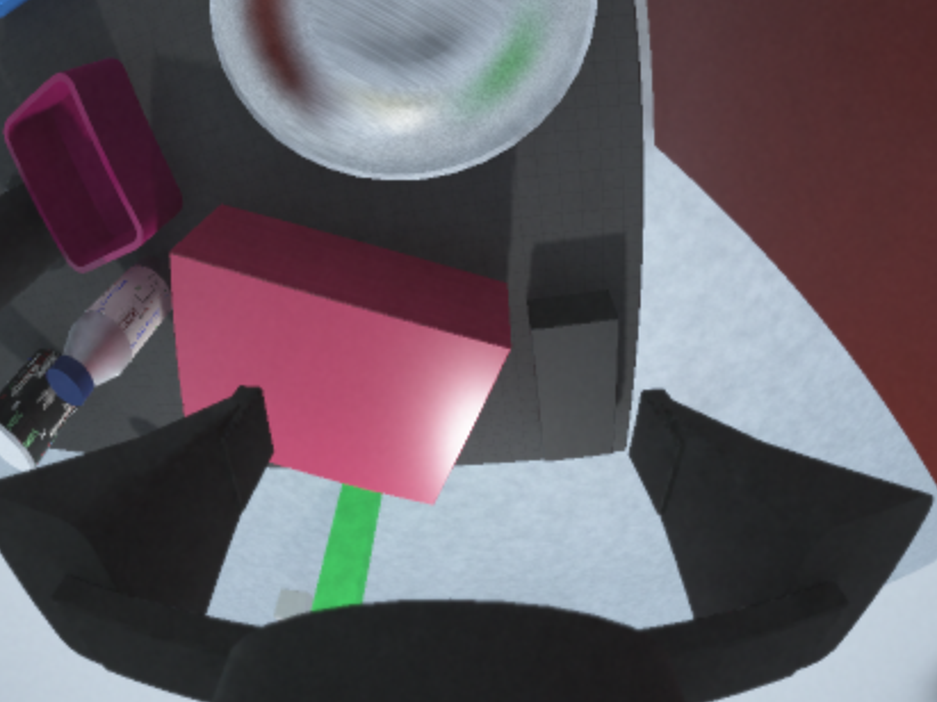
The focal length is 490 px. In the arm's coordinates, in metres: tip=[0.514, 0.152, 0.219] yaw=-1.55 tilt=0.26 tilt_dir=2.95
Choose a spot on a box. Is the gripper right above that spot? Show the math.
Box: at (338, 347)
Going straight down, the gripper lands at: (471, 176)
Error right in the picture ≈ -0.069 m
Error up in the picture ≈ -0.075 m
Picture right, in the arm's axes = (cos(yaw), sin(yaw)) = (cos(-1.55), sin(-1.55)) = (0.021, -1.000)
Picture up, in the arm's axes = (-sin(yaw), cos(yaw)) = (1.000, 0.021)
Move = error right * picture right + error up * picture up = -0.069 * (0.021, -1.000) + (-0.075) * (1.000, 0.021) = (-0.076, 0.067) m
Goal = tip + move = (0.514, 0.152) + (-0.076, 0.067) = (0.438, 0.219) m
Distance to move = sqrt((-0.076)^2 + 0.067^2) = 0.101 m
Lined up (within 0.02 m)? 0.101 >= 0.02, so no
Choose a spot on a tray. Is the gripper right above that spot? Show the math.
Tray: at (78, 172)
Going straight down, the gripper lands at: (471, 176)
Error right in the picture ≈ -0.281 m
Error up in the picture ≈ 0.017 m
Picture right, in the arm's axes = (cos(yaw), sin(yaw)) = (cos(-1.55), sin(-1.55)) = (0.021, -1.000)
Picture up, in the arm's axes = (-sin(yaw), cos(yaw)) = (1.000, 0.021)
Move = error right * picture right + error up * picture up = -0.281 * (0.021, -1.000) + 0.017 * (1.000, 0.021) = (0.011, 0.281) m
Goal = tip + move = (0.514, 0.152) + (0.011, 0.281) = (0.525, 0.433) m
Distance to move = sqrt(0.011^2 + 0.281^2) = 0.281 m
Lined up (within 0.02 m)? 0.281 >= 0.02, so no
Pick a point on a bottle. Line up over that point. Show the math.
Bottle: at (112, 329)
Going straight down, the gripper lands at: (471, 176)
Error right in the picture ≈ -0.216 m
Error up in the picture ≈ -0.065 m
Picture right, in the arm's axes = (cos(yaw), sin(yaw)) = (cos(-1.55), sin(-1.55)) = (0.021, -1.000)
Picture up, in the arm's axes = (-sin(yaw), cos(yaw)) = (1.000, 0.021)
Move = error right * picture right + error up * picture up = -0.216 * (0.021, -1.000) + (-0.065) * (1.000, 0.021) = (-0.070, 0.215) m
Goal = tip + move = (0.514, 0.152) + (-0.070, 0.215) = (0.444, 0.367) m
Distance to move = sqrt((-0.070)^2 + 0.215^2) = 0.226 m
Lined up before moving (within 0.02 m)? 0.226 >= 0.02, so no
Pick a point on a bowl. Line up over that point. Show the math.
Bowl: at (402, 21)
Going straight down, the gripper lands at: (471, 176)
Error right in the picture ≈ -0.036 m
Error up in the picture ≈ 0.088 m
Picture right, in the arm's axes = (cos(yaw), sin(yaw)) = (cos(-1.55), sin(-1.55)) = (0.021, -1.000)
Picture up, in the arm's axes = (-sin(yaw), cos(yaw)) = (1.000, 0.021)
Move = error right * picture right + error up * picture up = -0.036 * (0.021, -1.000) + 0.088 * (1.000, 0.021) = (0.087, 0.038) m
Goal = tip + move = (0.514, 0.152) + (0.087, 0.038) = (0.601, 0.190) m
Distance to move = sqrt(0.087^2 + 0.038^2) = 0.095 m
Lined up before moving (within 0.02 m)? 0.095 >= 0.02, so no
